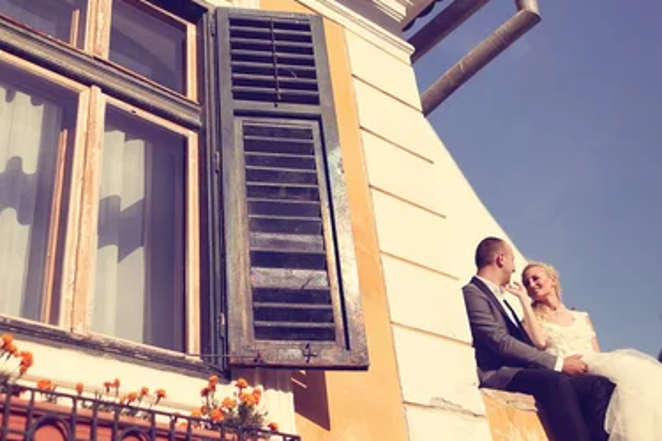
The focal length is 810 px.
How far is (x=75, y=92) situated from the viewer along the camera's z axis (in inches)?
120

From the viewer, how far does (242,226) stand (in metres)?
3.09

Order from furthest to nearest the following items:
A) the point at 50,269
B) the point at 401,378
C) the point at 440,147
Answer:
the point at 440,147 > the point at 401,378 > the point at 50,269

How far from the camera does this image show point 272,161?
3.33 metres

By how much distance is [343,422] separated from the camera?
300 centimetres

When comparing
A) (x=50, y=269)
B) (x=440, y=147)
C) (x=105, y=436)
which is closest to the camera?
(x=105, y=436)

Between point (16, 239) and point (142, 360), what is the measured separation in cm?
64

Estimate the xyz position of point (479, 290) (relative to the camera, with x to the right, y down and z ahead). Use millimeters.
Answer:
(779, 367, 4331)

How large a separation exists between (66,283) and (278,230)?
88 centimetres

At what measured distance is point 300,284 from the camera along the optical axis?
3049 millimetres

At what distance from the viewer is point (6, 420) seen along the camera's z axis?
6.09 feet

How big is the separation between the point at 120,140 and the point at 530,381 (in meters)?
2.20

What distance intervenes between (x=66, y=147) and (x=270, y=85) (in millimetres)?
997

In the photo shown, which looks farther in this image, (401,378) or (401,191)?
(401,191)

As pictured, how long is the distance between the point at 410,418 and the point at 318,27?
187 cm

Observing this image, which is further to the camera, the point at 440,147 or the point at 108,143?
the point at 440,147

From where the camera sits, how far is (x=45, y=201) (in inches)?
112

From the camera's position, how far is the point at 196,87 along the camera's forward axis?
139 inches

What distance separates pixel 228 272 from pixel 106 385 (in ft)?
2.47

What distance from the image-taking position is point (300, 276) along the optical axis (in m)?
3.07

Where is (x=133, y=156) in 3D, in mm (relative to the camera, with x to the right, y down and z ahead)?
(-796, -260, 3214)

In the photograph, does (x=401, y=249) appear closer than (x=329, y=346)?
No

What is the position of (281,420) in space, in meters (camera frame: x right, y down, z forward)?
(-0.17, 0.68, 2.76)
